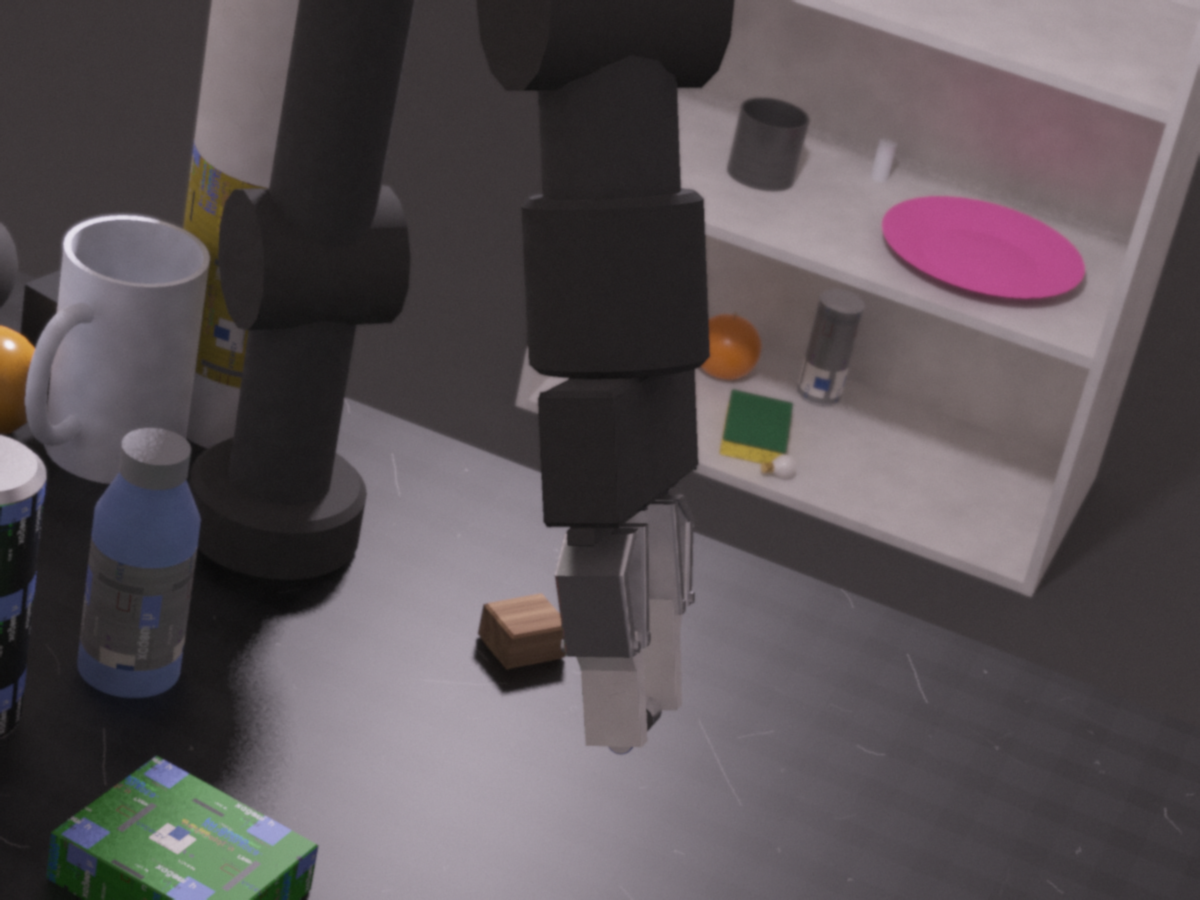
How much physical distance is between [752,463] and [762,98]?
410mm

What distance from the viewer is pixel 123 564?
130.3cm

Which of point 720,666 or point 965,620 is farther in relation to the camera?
point 965,620

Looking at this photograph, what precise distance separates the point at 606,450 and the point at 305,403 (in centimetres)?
40.1

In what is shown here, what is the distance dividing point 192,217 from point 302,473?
152 millimetres

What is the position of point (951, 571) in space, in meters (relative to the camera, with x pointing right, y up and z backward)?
(0.386, -0.134, -3.265)

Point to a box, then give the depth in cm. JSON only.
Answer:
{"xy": [177, 845], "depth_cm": 122.0}

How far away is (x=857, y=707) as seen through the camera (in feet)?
4.716

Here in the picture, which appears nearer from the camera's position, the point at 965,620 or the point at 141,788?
the point at 141,788

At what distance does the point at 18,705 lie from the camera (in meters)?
1.294

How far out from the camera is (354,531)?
1.449m

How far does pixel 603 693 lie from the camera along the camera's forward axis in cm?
107.3

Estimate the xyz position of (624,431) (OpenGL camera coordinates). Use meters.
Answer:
(0.009, 0.006, -1.039)

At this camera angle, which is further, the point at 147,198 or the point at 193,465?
the point at 147,198

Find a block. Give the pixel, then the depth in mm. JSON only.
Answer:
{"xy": [522, 630], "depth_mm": 1405}

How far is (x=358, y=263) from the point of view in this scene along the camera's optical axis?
1.365 meters

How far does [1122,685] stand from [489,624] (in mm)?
1828

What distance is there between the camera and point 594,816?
52.29 inches

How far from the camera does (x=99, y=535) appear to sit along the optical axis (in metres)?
1.305
